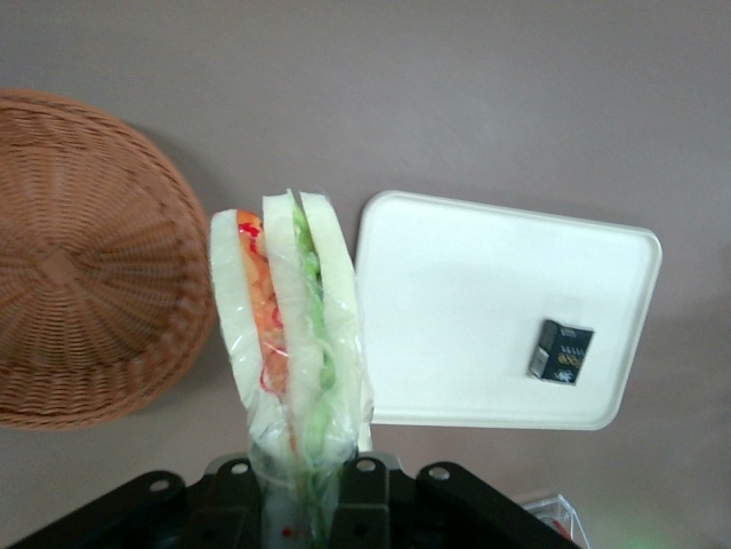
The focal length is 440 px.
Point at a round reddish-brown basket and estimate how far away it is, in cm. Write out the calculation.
Position in the image: (107, 309)
Edge pixels: (107, 113), (107, 420)
Size in the image = 420 − 113 = 307 px
True size ≈ 27.3 cm
Distance from the camera = focal length × true size / size in the image = 440 × 27.3 / 307 = 39.1 cm
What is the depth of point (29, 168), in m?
0.391
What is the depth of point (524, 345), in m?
0.543
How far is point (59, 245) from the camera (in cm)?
40.8
